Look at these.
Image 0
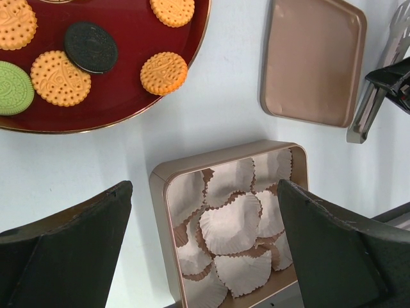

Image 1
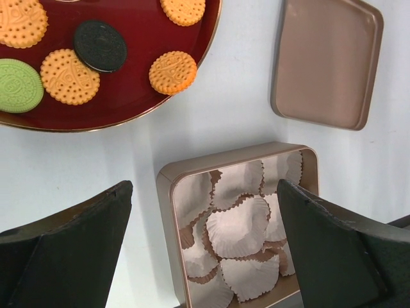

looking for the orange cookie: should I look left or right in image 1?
left
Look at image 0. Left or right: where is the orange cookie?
left
